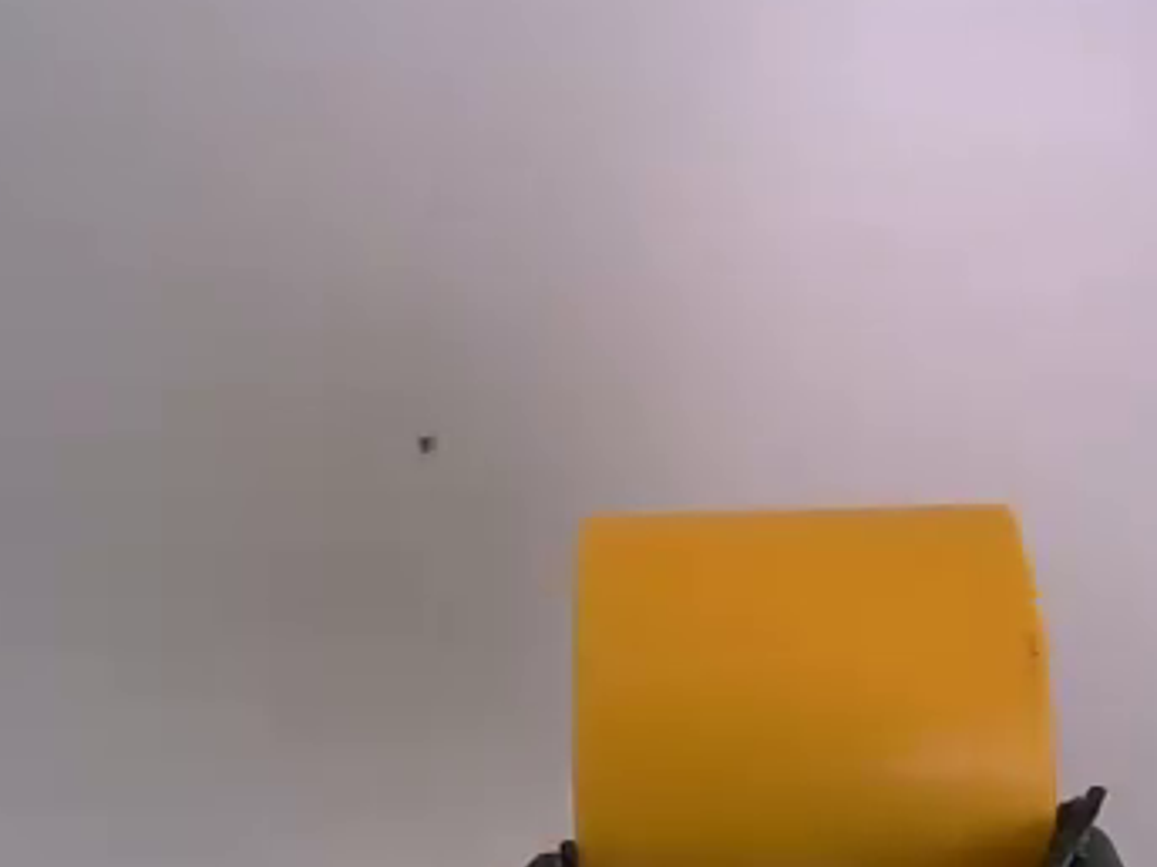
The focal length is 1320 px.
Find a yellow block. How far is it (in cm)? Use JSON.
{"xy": [815, 737], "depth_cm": 8.1}
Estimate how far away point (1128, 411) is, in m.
0.20
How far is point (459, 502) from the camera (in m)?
0.19
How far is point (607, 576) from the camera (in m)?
0.09
